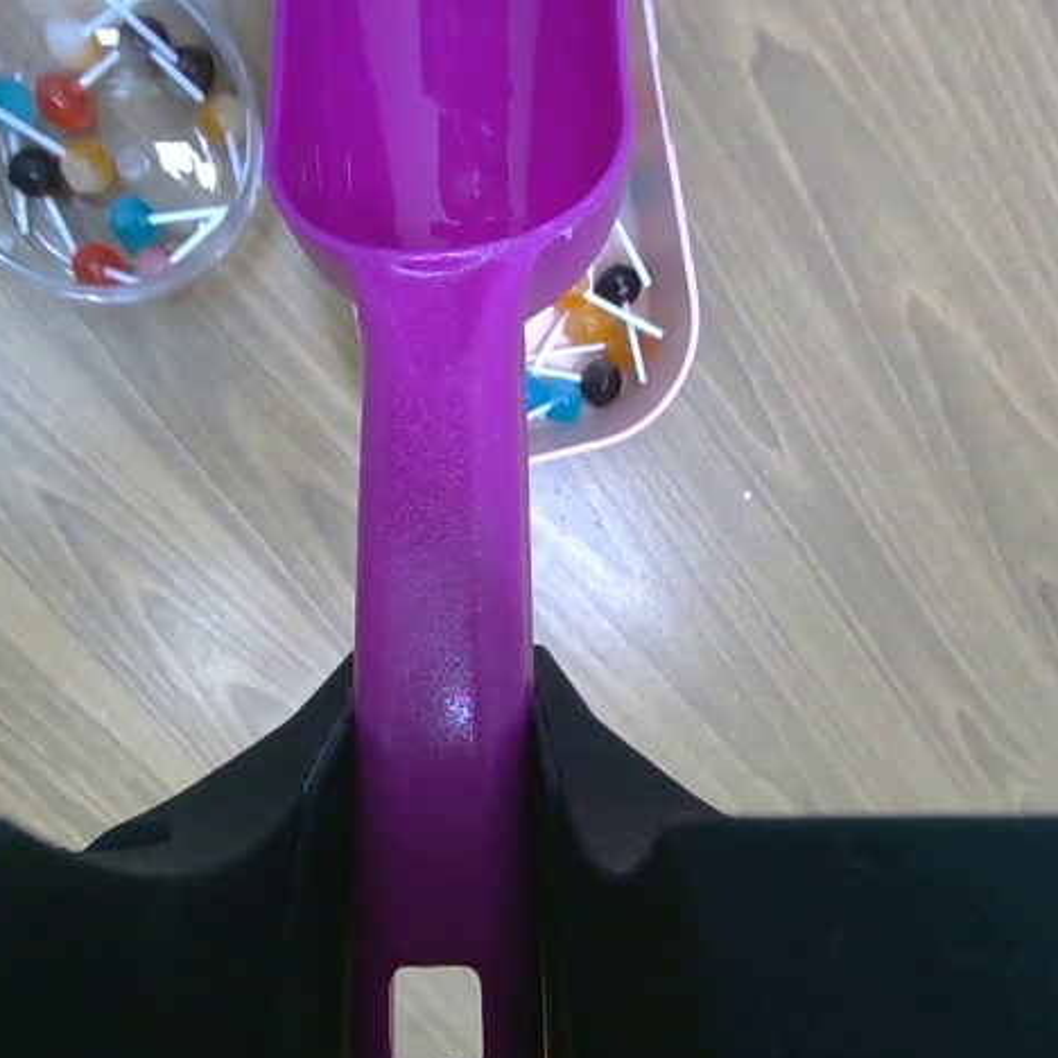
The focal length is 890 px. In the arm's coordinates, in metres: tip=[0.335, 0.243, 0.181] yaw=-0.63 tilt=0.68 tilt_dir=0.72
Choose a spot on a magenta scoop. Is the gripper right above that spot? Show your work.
Magenta scoop: pixel (453, 134)
Where the gripper would land: (451, 664)
Offset right in the image ≈ 0.005 m
Offset up in the image ≈ 0.089 m
Image right, in the arm's axes = (cos(yaw), sin(yaw)) = (cos(-0.63), sin(-0.63)) = (0.808, -0.589)
Image up, in the arm's axes = (-sin(yaw), cos(yaw)) = (0.589, 0.808)
Move = offset right × image right + offset up × image up = 0.005 × (0.808, -0.589) + 0.089 × (0.589, 0.808) = (0.056, 0.069) m
Goal = tip + move = (0.335, 0.243) + (0.056, 0.069) = (0.391, 0.312) m
Length of the move = √(0.056² + 0.069²) = 0.089 m
Lined up (within 0.02 m)? 0.089 ≥ 0.02, so no
